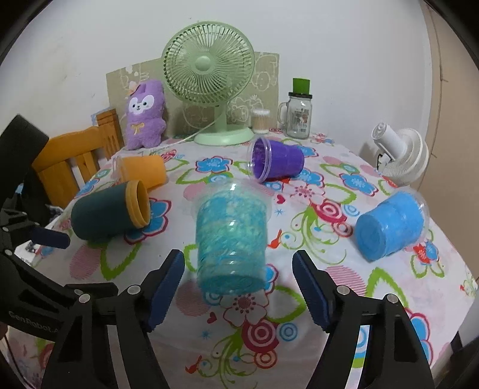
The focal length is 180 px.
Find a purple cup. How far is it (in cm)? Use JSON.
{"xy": [277, 160], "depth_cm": 26.6}
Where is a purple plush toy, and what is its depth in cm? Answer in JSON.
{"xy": [145, 115], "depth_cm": 44.3}
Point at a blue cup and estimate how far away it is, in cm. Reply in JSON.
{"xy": [392, 226], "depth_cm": 13.6}
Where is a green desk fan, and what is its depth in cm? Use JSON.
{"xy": [210, 80], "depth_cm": 33.1}
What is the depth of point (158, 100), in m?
0.452
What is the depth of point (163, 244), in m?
0.197
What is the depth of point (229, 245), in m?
0.109
